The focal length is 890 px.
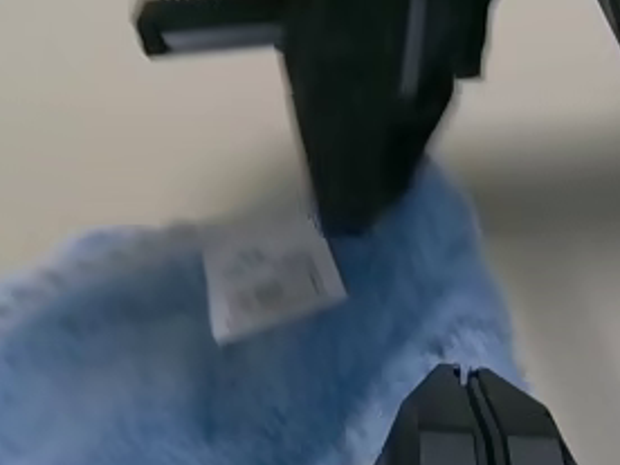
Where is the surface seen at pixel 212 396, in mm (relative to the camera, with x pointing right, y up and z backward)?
(-22, -37, -196)

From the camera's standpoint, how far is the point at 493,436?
0.331 feet

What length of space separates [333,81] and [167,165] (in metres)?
0.101

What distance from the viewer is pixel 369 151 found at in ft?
0.567

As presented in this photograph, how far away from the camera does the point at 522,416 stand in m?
0.105

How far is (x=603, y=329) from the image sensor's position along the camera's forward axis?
243mm

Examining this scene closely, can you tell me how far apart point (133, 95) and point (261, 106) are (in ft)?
0.139

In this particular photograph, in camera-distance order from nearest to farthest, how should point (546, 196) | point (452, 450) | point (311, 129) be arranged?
1. point (452, 450)
2. point (311, 129)
3. point (546, 196)

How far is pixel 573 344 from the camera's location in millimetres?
238

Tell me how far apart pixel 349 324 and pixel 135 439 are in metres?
0.055

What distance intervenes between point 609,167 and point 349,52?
0.467 feet

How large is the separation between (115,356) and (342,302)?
53 mm

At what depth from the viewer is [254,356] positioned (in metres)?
0.201

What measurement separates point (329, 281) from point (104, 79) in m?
0.134

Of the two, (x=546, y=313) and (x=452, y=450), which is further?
(x=546, y=313)

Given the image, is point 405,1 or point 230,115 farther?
point 230,115

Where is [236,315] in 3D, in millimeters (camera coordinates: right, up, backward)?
(-17, -20, -208)

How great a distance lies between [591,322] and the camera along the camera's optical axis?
0.244m

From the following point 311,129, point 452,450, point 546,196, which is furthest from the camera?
point 546,196

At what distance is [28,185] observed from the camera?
10.72 inches

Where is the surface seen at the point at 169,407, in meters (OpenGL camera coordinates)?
(-0.030, -0.039, -0.193)

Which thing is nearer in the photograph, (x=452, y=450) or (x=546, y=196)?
(x=452, y=450)

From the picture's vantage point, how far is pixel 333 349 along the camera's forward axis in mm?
202
